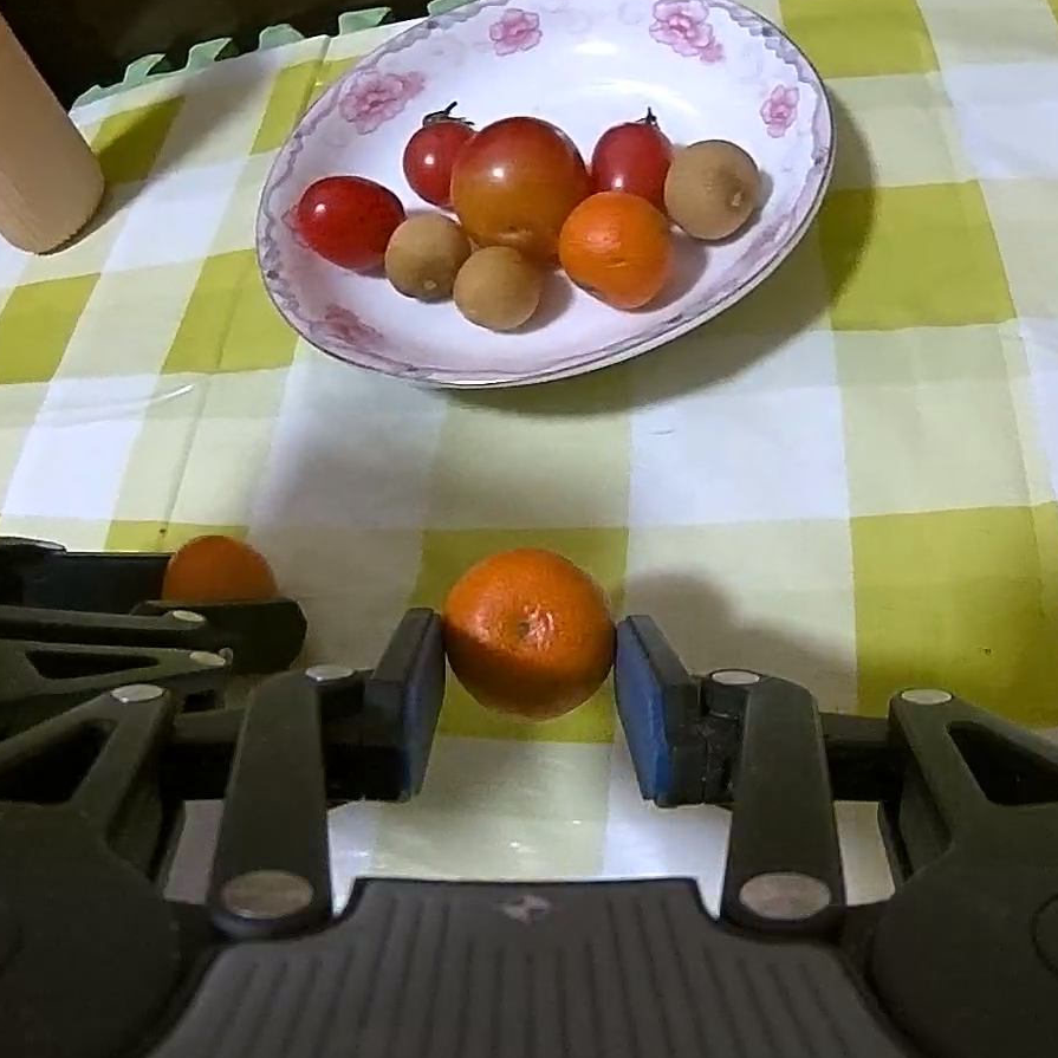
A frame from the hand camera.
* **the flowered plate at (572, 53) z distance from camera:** 0.304 meters.
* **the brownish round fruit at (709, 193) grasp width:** 0.026 meters.
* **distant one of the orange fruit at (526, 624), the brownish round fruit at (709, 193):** The brownish round fruit.
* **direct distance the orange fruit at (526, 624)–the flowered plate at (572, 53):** 0.241 meters.
